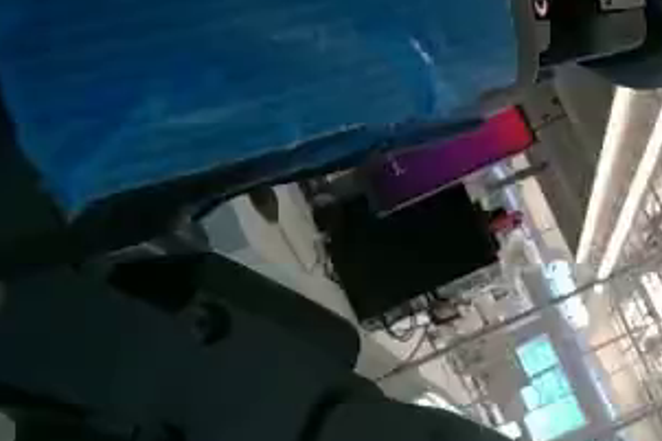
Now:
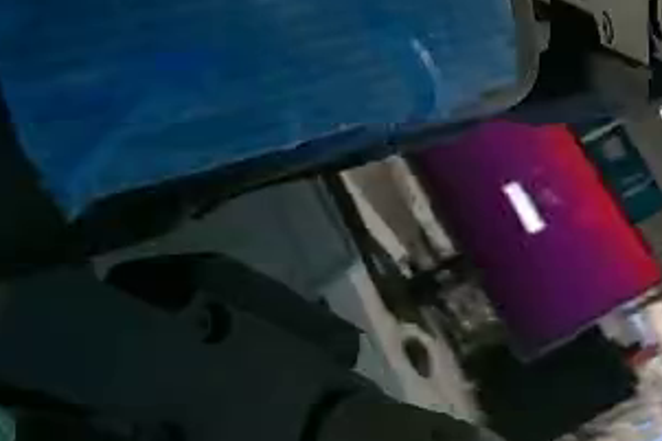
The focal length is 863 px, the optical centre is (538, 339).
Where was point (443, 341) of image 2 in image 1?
[297, 189]
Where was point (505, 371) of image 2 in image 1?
[359, 224]
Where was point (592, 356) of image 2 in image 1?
[454, 218]
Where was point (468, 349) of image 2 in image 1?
[322, 200]
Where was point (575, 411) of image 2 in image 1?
[431, 274]
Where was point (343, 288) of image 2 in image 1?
hidden
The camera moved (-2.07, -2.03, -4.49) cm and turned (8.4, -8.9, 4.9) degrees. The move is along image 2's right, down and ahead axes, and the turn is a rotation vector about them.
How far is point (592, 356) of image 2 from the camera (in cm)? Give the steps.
Same point in image 1: (454, 218)
Lens distortion: small
Corrected for the turn = (454, 218) rotated by (-8.4, 8.9, -4.9) degrees = (584, 347)
Parallax in y = 347 − 356 = -9 px, too small to triangulate
Depth by eye ≈ 184.4 cm
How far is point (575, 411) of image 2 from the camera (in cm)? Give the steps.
Same point in image 1: (431, 274)
Lens distortion: small
Corrected for the turn = (431, 274) rotated by (-8.4, 8.9, -4.9) degrees = (566, 404)
Parallax in x = 566 − 575 = -9 px, too small to triangulate
Depth by eye ≈ 182.1 cm
